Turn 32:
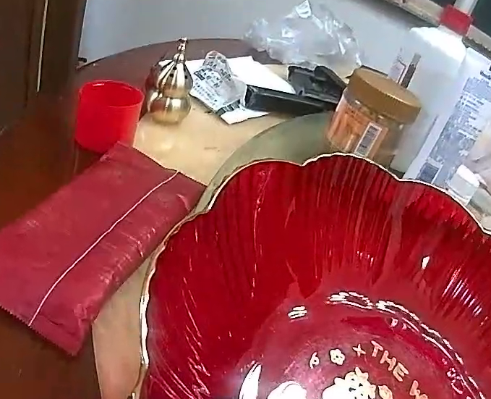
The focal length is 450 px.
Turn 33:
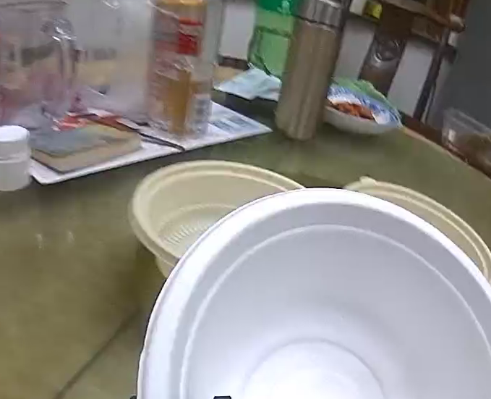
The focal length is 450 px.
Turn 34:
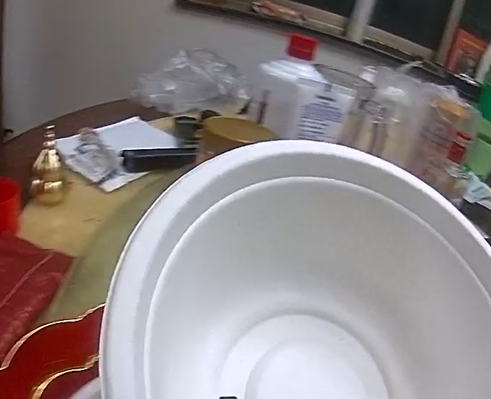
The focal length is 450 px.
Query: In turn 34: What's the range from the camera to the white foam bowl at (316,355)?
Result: ~0.156 m.
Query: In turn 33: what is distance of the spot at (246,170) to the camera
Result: ~0.361 m.
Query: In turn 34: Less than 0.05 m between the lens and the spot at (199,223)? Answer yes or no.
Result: No.
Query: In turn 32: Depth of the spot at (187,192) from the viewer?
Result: ~0.325 m.
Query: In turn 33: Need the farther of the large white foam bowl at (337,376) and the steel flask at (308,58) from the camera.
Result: The steel flask.
